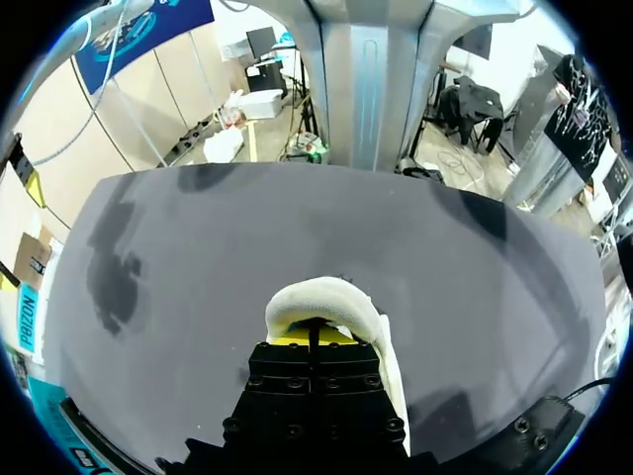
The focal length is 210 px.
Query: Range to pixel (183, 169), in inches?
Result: about 12.8in
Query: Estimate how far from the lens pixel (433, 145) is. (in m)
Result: about 1.471m
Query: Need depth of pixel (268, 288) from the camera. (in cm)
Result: about 20.5cm
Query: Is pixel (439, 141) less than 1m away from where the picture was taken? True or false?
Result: false
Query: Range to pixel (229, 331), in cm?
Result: about 18.5cm
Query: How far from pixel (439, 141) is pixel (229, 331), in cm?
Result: about 208.0cm
